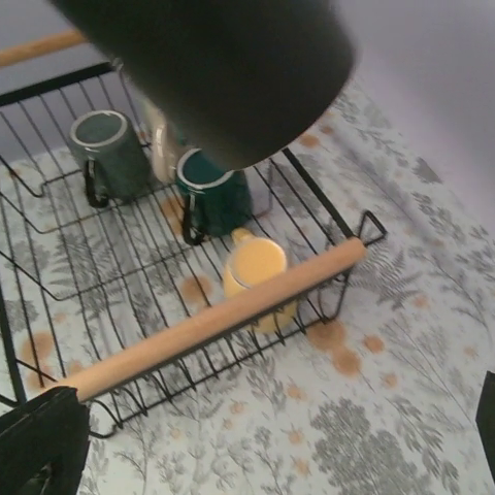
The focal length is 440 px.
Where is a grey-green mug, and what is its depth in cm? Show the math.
Position in the image: (103, 138)
Edge pixels: (94, 111), (125, 201)
Size in pixels = sqrt((125 - 94)**2 + (201 - 111)**2) = 95 px
Actual size ~ 12.4 cm
Distance = focal length * actual size / size in pixels = 440 * 12.4 / 95 = 57.4 cm
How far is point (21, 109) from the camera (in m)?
0.652
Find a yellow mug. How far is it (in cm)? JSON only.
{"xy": [258, 258], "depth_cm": 42.2}
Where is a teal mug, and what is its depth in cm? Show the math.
Position in the image: (212, 188)
Edge pixels: (183, 198), (249, 190)
Size in pixels = sqrt((249 - 183)**2 + (198 - 190)**2) = 66 px
Actual size ~ 8.4 cm
Distance = focal length * actual size / size in pixels = 440 * 8.4 / 66 = 56.0 cm
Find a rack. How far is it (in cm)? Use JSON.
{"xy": [100, 278], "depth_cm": 57.2}
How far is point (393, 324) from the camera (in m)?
0.521
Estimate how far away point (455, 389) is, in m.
0.475
